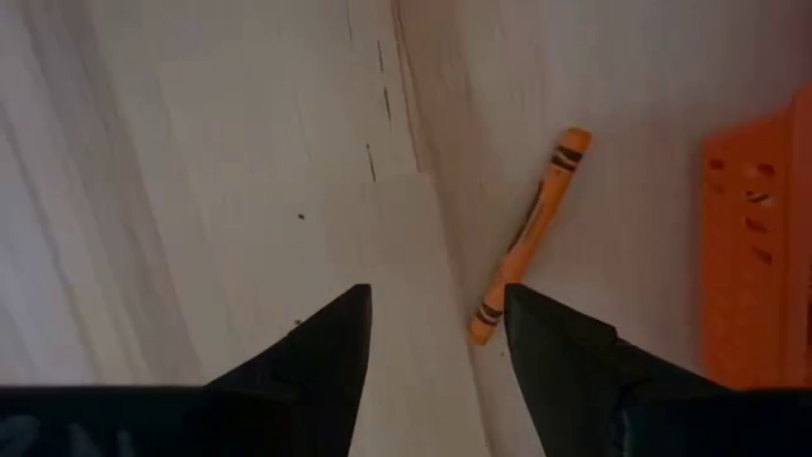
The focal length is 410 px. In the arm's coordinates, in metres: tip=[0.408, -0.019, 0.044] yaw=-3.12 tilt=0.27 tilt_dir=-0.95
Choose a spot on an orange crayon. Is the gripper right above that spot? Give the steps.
Orange crayon: at (525, 238)
Going straight down, the gripper lands at: (454, 270)
Error right in the picture ≈ 0.024 m
Error up in the picture ≈ 0.013 m
Picture right, in the arm's axes = (cos(yaw), sin(yaw)) = (cos(-3.12), sin(-3.12)) = (-1.000, -0.022)
Picture up, in the arm's axes = (-sin(yaw), cos(yaw)) = (0.022, -1.000)
Move = error right * picture right + error up * picture up = 0.024 * (-1.000, -0.022) + 0.013 * (0.022, -1.000) = (-0.024, -0.014) m
New position = tip + move = (0.408, -0.019) + (-0.024, -0.014) = (0.384, -0.033) m
Length of the move = sqrt((-0.024)^2 + (-0.014)^2) = 0.028 m
Lined up (within 0.02 m)? 0.028 >= 0.02, so no
